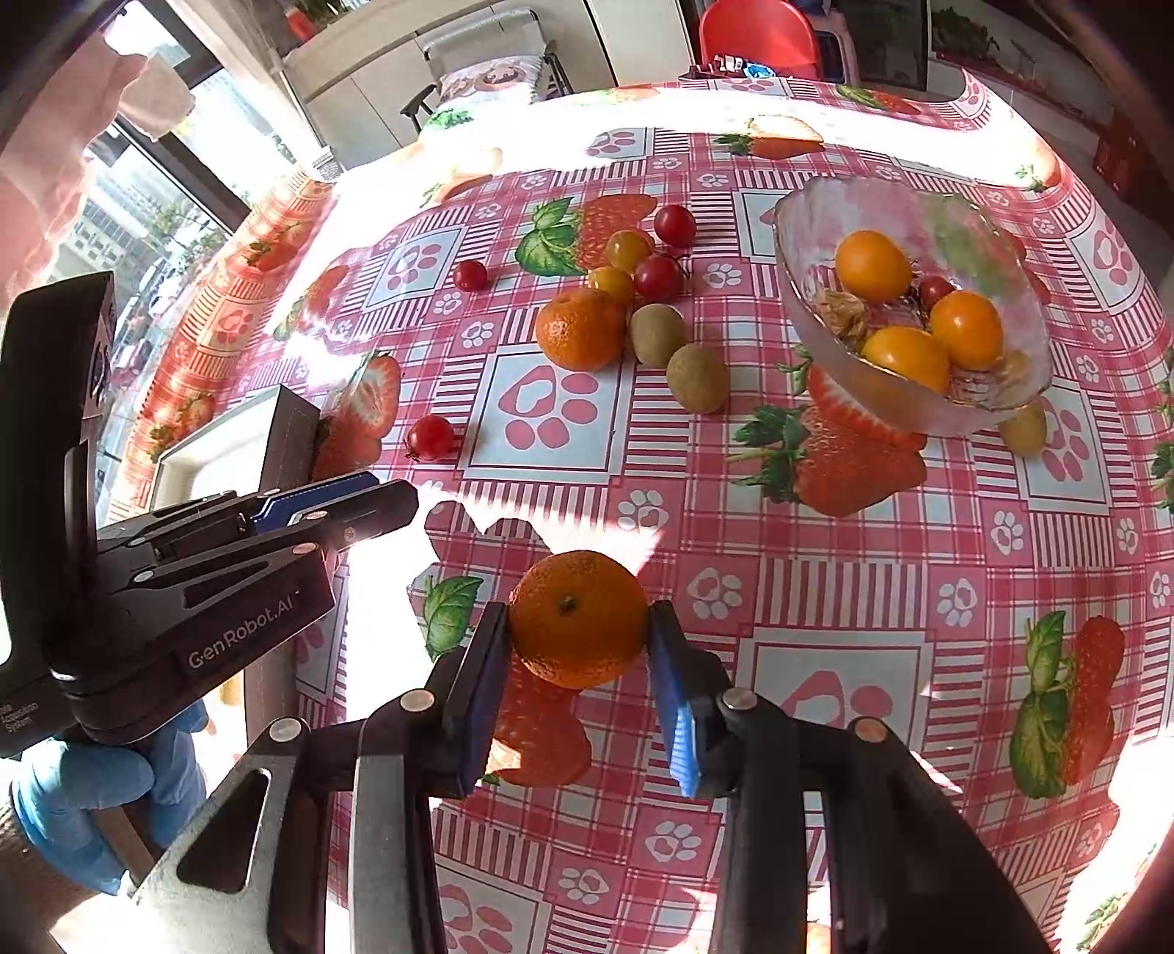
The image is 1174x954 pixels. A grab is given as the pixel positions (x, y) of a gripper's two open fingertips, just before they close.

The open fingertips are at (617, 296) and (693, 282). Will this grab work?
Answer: No

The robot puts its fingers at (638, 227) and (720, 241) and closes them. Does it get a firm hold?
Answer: Yes

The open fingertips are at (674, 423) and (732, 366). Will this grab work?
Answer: Yes

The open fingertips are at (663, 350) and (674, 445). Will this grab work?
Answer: No

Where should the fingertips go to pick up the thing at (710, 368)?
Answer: [[644, 395], [754, 385]]

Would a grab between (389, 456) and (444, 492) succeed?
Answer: No

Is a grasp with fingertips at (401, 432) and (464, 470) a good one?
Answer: Yes

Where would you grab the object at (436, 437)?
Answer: [[423, 412], [449, 475]]

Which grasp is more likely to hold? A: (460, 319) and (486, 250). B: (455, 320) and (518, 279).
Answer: A

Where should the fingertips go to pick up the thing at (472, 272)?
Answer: [[445, 302], [504, 263]]

